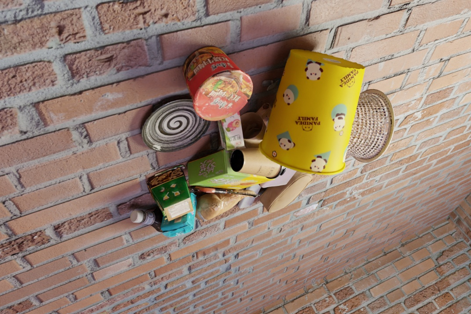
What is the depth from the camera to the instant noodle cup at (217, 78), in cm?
88.6
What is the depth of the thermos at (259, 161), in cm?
108.0
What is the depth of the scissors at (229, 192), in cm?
121.0
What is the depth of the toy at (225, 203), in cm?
131.6
